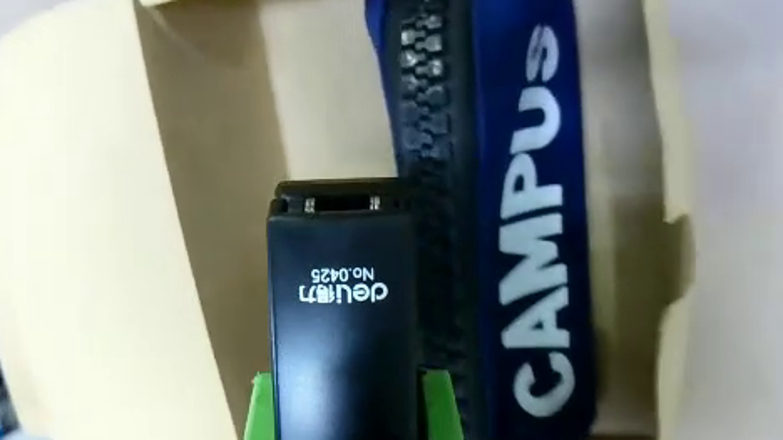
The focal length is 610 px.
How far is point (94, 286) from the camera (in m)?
0.29
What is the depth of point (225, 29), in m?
0.27
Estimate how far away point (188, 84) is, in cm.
24.9
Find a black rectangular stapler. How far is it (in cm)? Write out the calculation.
Position in the image: (342, 335)
Edges: (274, 404), (416, 402)
Apparent span = √((416 - 274)² + (404 - 402)²) = 142 px
Physical span ≈ 2.7 cm
Distance = focal length · physical span / apparent span = 610 · 2.7 / 142 = 11.6 cm
